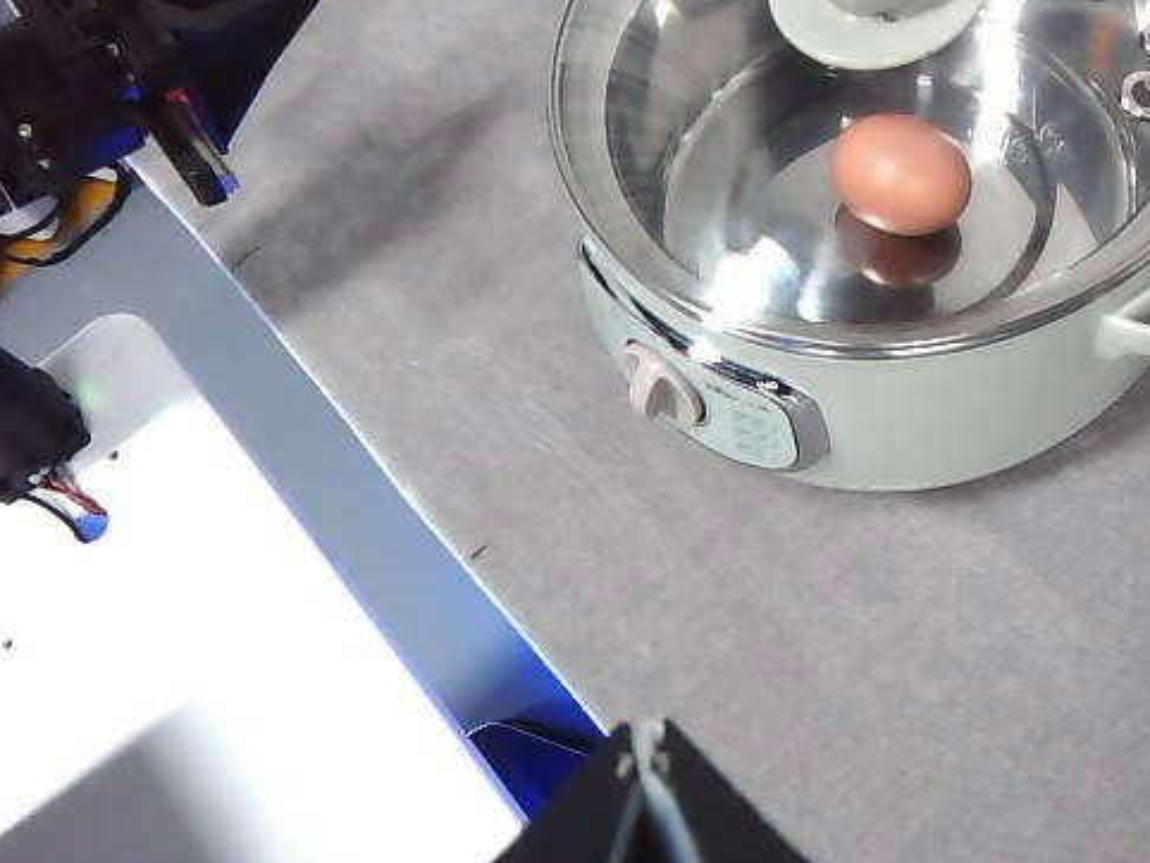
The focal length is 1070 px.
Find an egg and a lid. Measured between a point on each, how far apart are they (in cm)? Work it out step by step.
Egg: pixel (900, 175), depth: about 42.1 cm
Lid: pixel (1096, 94), depth: about 41.8 cm
Gap in the image plane: about 8.0 cm
Depth gap = 42.1 - 41.8 = 0.3 cm
Distance = sqrt(gap in the image plane^2 + depth gap^2) = sqrt(8.0^2 + 0.3^2) = 8.0 cm
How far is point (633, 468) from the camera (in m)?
0.49
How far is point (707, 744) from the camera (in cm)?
44.1
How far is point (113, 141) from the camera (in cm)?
41.7
